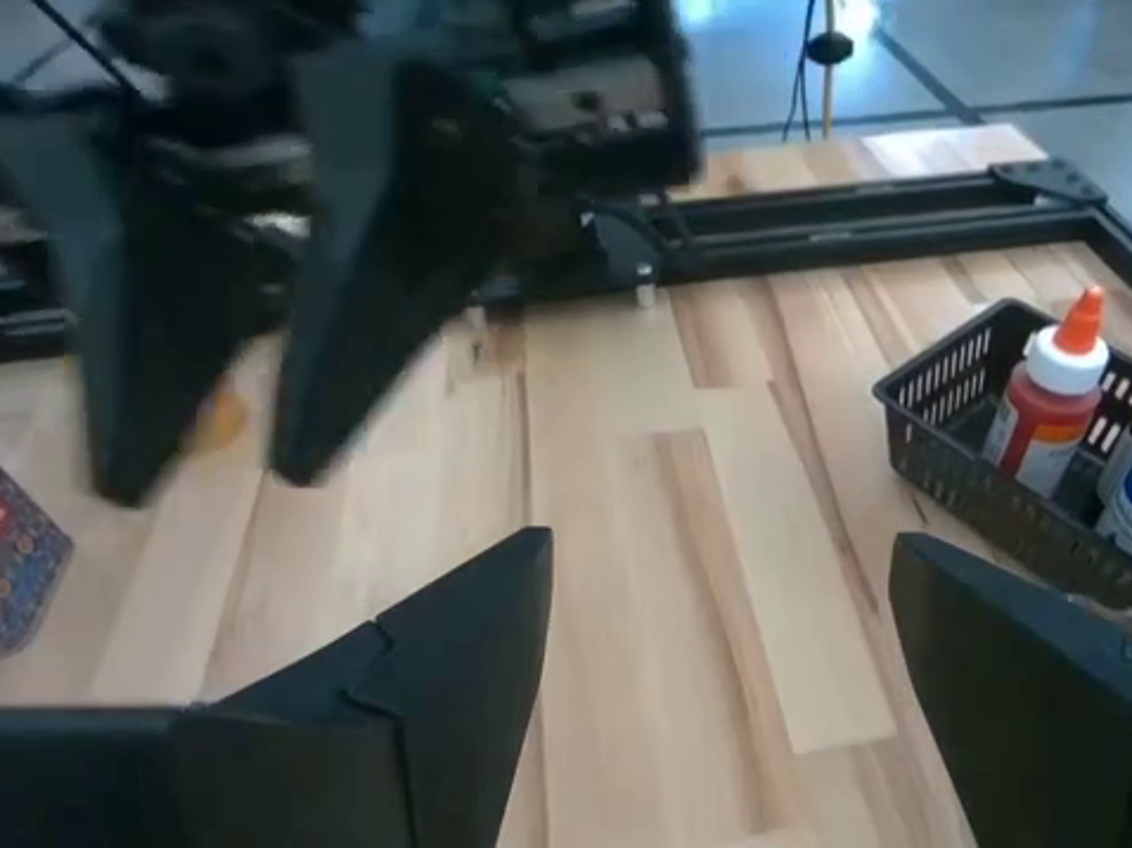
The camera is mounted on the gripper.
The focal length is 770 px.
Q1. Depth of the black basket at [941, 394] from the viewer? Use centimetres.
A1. About 38.6 centimetres.

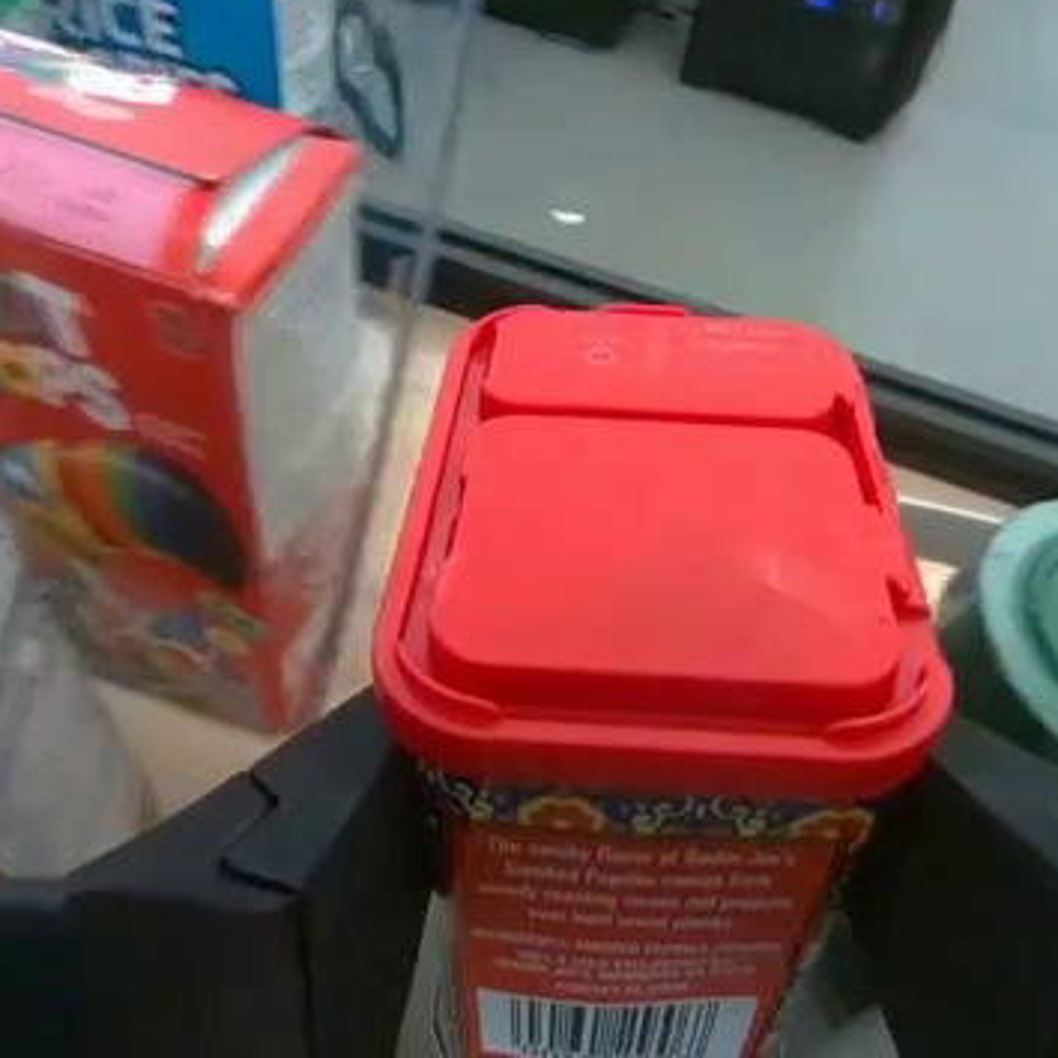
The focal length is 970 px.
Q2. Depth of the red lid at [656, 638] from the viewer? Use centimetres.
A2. About 7.8 centimetres.

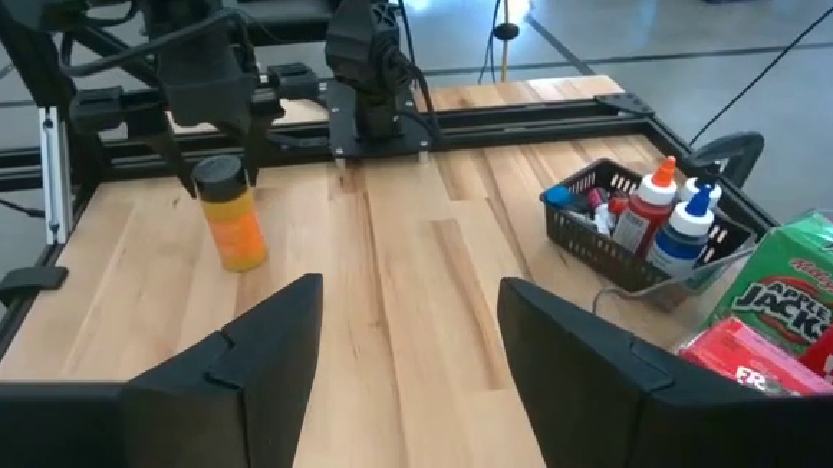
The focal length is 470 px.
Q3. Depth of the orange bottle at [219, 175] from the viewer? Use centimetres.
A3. About 40.5 centimetres.

